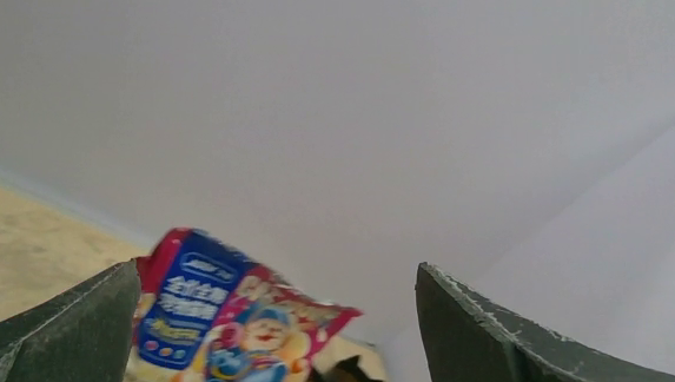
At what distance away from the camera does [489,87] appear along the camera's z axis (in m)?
0.920

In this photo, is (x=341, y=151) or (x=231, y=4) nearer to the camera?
(x=231, y=4)

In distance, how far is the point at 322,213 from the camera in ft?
3.320

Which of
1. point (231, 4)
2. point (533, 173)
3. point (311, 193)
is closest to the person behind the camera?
point (231, 4)

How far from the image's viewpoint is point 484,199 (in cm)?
107.7

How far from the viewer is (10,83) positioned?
28.95 inches

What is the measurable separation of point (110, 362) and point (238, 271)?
1.674 ft

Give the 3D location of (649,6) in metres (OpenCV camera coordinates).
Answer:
(0.529, -0.313, 0.889)

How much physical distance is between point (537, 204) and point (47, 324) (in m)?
1.133

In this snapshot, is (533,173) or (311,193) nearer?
(311,193)

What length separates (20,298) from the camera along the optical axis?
688mm

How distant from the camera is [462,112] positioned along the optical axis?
37.01 inches

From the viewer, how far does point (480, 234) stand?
1.135 metres

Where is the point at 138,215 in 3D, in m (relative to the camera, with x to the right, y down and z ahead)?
(-0.373, 0.045, 0.923)

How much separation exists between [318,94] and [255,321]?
39.2cm

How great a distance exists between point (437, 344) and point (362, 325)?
1.152m

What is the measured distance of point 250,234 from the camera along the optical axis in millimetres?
1004

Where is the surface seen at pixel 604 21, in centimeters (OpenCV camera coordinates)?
(45.4, -28.8, 88.7)

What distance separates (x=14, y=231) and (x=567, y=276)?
1.015m

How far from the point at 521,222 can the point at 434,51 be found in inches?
18.92

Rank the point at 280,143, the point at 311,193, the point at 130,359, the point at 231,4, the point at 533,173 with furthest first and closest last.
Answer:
the point at 533,173
the point at 311,193
the point at 280,143
the point at 231,4
the point at 130,359

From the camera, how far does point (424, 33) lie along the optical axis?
833 mm

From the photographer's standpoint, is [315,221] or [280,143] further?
[315,221]
